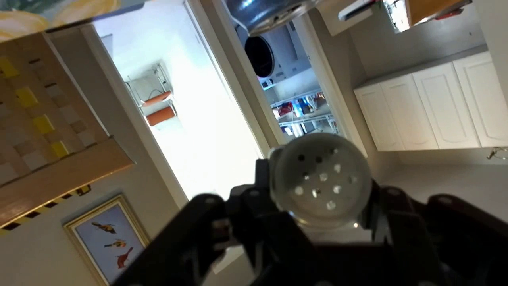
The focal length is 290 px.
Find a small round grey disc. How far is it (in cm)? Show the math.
Location: (322, 179)
Endpoints: (271, 182), (371, 179)
Size in pixels = sqrt((371 - 271)**2 + (182 - 179)**2) = 100 px
Real size ~ 4.6 cm
Distance from the camera = focal length * real size / size in pixels = 290 * 4.6 / 100 = 13.3 cm
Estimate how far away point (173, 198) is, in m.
2.138
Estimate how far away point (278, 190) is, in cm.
13.6
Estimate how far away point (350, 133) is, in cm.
306.4
